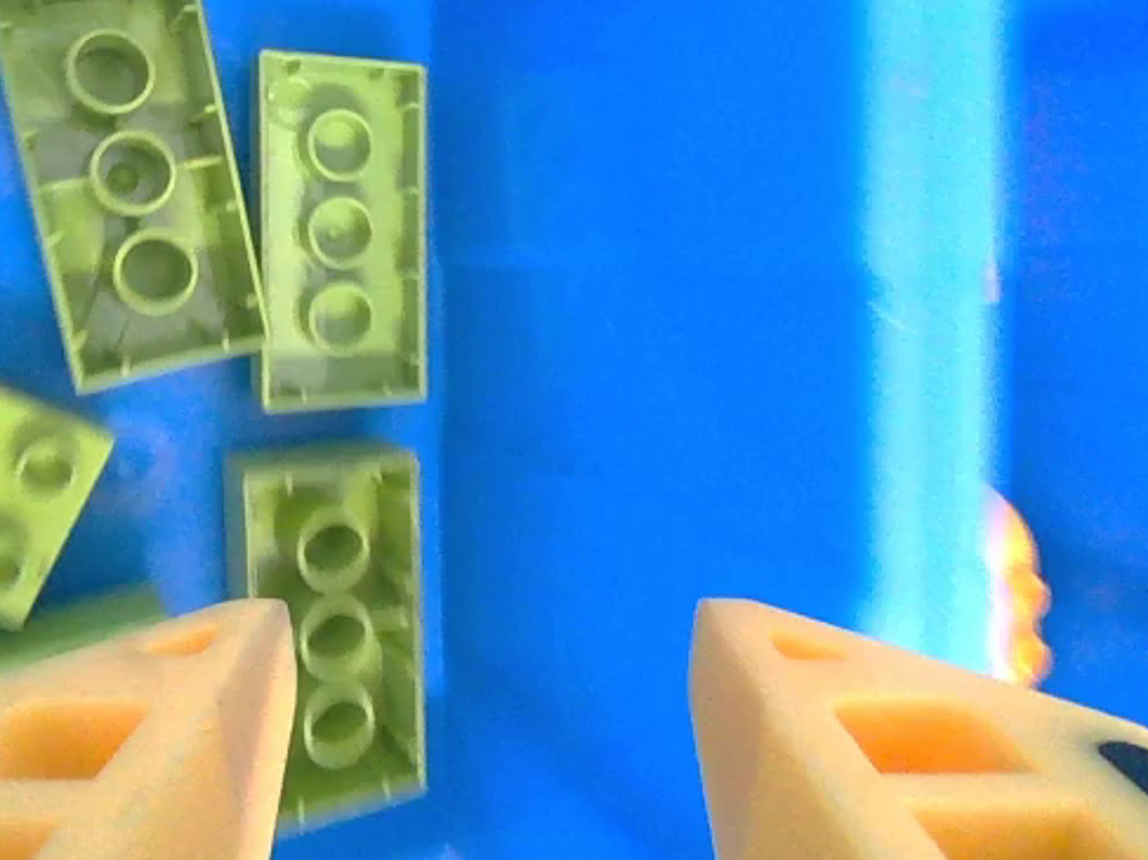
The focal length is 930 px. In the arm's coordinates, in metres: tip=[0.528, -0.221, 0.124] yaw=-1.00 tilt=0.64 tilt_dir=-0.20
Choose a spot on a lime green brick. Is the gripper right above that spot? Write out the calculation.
Lime green brick: pixel (338, 118)
Spot straight below the gripper: (298, 507)
Gap right in the image ~ 0.010 m
Gap up in the image ~ 0.068 m
Image right, in the arm's axes = (cos(yaw), sin(yaw)) = (cos(-1.00), sin(-1.00)) = (0.540, -0.841)
Image up, in the arm's axes = (-sin(yaw), cos(yaw)) = (0.841, 0.540)
Move = gap right * image right + gap up * image up = 0.010 * (0.540, -0.841) + 0.068 * (0.841, 0.540) = (0.063, 0.028) m
New position = tip + move = (0.528, -0.221) + (0.063, 0.028) = (0.591, -0.193) m
Distance to move = sqrt(0.063**2 + 0.028**2) = 0.069 m
Lined up (within 0.02 m)? 0.069 >= 0.02, so no
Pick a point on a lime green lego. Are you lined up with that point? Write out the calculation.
Lime green lego: pixel (102, 48)
Spot straight below the gripper: (298, 507)
Gap right in the image ~ -0.031 m
Gap up in the image ~ 0.076 m
Image right, in the arm's axes = (cos(yaw), sin(yaw)) = (cos(-1.00), sin(-1.00)) = (0.540, -0.841)
Image up, in the arm's axes = (-sin(yaw), cos(yaw)) = (0.841, 0.540)
Move = gap right * image right + gap up * image up = -0.031 * (0.540, -0.841) + 0.076 * (0.841, 0.540) = (0.047, 0.067) m
New position = tip + move = (0.528, -0.221) + (0.047, 0.067) = (0.575, -0.154) m
Distance to move = sqrt(0.047**2 + 0.067**2) = 0.082 m
Lined up (within 0.02 m)? 0.082 >= 0.02, so no
